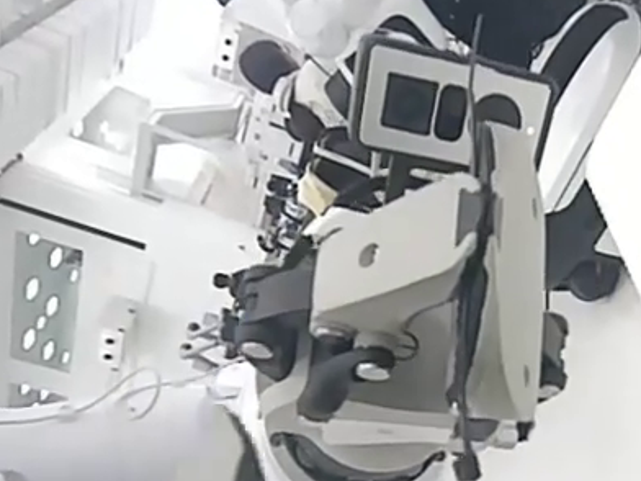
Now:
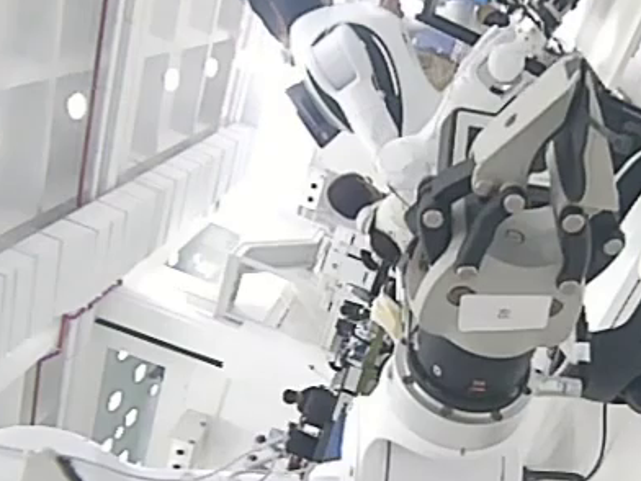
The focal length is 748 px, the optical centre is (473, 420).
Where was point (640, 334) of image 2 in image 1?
[582, 219]
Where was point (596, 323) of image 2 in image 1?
[542, 201]
